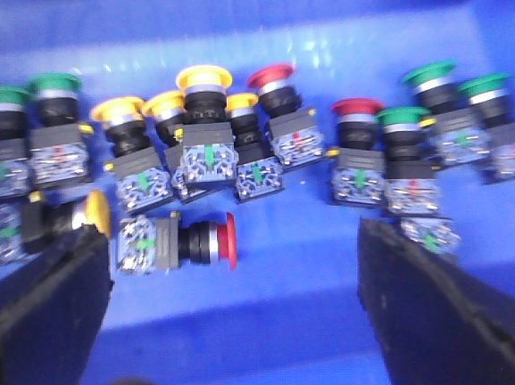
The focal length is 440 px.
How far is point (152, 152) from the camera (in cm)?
29.8
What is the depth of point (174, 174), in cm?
29.7
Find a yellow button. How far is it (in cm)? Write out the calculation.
Location: (196, 75)
Edges: (177, 77), (231, 76)
Size in pixels = √((231 - 177)² + (77 - 76)²) = 54 px
Actual size ≈ 3.6 cm
Depth = focal length · actual size / size in pixels = 440 · 3.6 / 54 = 29.3 cm
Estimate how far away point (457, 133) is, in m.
0.313
